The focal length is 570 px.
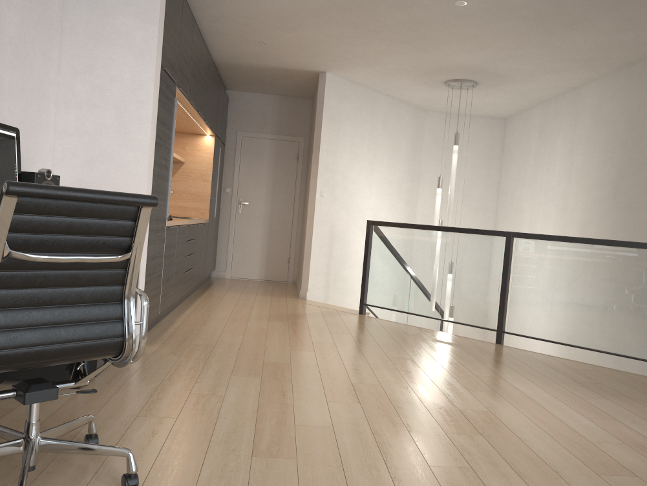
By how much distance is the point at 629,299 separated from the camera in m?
4.43

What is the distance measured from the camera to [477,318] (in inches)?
206

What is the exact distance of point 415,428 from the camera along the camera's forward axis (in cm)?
277

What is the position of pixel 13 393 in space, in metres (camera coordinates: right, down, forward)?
(-0.99, 0.48, 1.84)

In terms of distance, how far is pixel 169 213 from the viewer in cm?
704

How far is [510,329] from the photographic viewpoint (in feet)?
16.5

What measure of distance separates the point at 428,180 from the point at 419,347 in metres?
4.33

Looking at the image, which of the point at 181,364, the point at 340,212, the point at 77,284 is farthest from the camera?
the point at 340,212

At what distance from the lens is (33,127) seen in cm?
337

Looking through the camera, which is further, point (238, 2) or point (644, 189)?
point (644, 189)

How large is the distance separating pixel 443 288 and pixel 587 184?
6.79 feet

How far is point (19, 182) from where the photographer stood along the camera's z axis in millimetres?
1532

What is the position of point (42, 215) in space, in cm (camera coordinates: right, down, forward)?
(-80, -8, 165)

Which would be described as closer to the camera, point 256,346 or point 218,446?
point 218,446

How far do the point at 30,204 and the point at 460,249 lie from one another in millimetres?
4314

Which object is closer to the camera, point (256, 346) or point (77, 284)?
point (77, 284)

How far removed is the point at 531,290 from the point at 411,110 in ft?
13.2

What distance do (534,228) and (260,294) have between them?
140 inches

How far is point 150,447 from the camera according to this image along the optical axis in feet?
7.51

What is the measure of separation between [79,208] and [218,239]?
6653 mm

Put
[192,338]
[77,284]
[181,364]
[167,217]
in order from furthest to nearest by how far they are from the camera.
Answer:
[167,217], [192,338], [181,364], [77,284]

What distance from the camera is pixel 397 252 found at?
5.82 meters

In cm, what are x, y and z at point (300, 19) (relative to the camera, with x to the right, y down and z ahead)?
(-20, -196, 503)
